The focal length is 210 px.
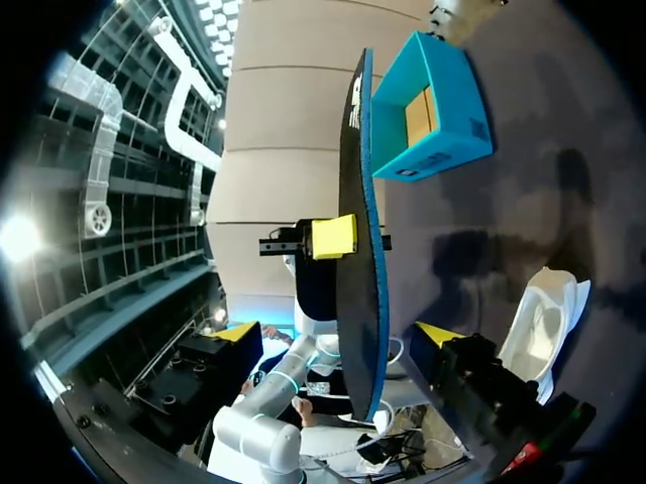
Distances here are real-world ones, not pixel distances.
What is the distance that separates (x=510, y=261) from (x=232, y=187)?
1.771 m

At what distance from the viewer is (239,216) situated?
4.861ft

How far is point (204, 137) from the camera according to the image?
476.0 centimetres

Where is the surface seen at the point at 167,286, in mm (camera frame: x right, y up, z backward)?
(-4399, -1004, -4132)

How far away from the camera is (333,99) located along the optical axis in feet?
4.995

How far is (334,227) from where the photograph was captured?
13.0 cm

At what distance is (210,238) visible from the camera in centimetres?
149.5

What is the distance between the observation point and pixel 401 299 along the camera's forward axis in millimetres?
728

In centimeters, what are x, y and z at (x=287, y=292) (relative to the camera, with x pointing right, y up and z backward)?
(-47.6, -42.7, -195.3)

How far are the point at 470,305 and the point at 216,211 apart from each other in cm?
167.6

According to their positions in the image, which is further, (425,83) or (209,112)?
(209,112)

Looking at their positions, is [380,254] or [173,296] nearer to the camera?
[380,254]

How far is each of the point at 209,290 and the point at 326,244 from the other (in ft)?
24.414

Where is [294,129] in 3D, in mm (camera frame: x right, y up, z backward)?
(-375, 1034, -1622)

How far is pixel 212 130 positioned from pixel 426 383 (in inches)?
273.97

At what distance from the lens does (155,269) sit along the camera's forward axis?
4027 mm

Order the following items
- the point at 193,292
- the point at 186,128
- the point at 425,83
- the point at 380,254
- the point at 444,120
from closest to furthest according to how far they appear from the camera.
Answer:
the point at 380,254 → the point at 444,120 → the point at 425,83 → the point at 186,128 → the point at 193,292

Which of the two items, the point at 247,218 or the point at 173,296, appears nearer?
the point at 247,218

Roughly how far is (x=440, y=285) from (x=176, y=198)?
6455 millimetres

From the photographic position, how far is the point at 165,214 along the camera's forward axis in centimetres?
421.1

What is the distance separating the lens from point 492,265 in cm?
32.9

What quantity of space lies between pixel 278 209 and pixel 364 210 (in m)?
1.552

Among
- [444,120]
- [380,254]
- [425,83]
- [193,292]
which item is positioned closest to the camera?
[380,254]
